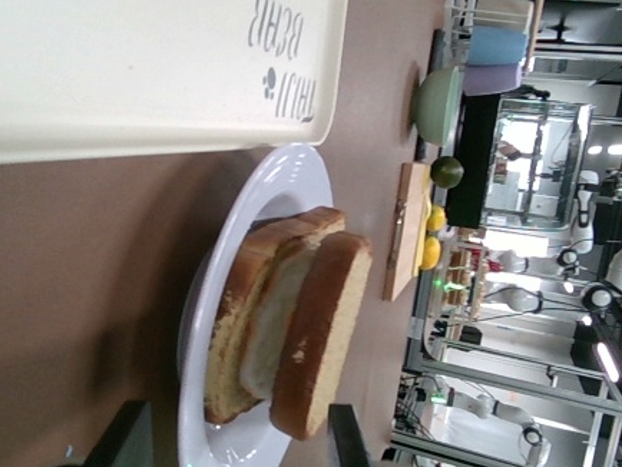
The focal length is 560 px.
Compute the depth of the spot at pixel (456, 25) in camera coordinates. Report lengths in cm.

115.3 centimeters.

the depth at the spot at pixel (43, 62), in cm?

16.5 centimeters.

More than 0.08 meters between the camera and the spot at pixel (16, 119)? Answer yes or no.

Yes.

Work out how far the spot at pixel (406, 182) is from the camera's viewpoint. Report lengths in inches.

36.5 inches.

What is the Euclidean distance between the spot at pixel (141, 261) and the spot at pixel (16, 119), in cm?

9.2 centimeters.

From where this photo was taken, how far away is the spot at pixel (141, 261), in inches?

9.3 inches.

